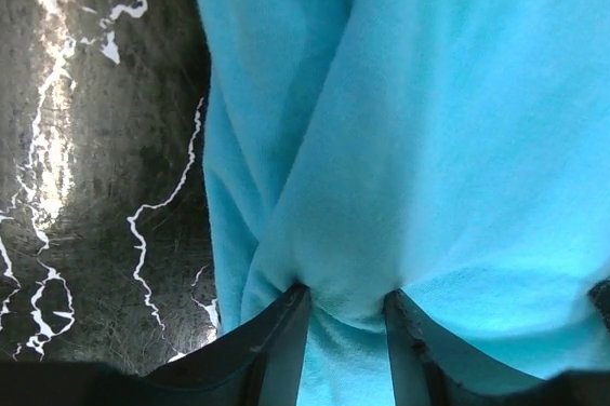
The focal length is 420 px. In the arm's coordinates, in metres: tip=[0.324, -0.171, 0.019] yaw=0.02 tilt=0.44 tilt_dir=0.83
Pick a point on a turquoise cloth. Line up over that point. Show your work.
Turquoise cloth: at (472, 146)
Where the gripper would land: (342, 299)
Gap right in the picture ≈ 0.039 m
Gap up in the picture ≈ 0.054 m
Picture right, in the arm's axes = (cos(yaw), sin(yaw)) = (cos(0.02), sin(0.02)) = (1.000, 0.020)
Picture up, in the arm's axes = (-sin(yaw), cos(yaw)) = (-0.020, 1.000)
Move = gap right × picture right + gap up × picture up = 0.039 × (1.000, 0.020) + 0.054 × (-0.020, 1.000) = (0.038, 0.055) m
Goal = tip + move = (0.324, -0.171) + (0.038, 0.055) = (0.362, -0.116) m
Distance to move = √(0.038² + 0.055²) = 0.067 m
Lined up to begin with (within 0.02 m)? 0.067 ≥ 0.02, so no
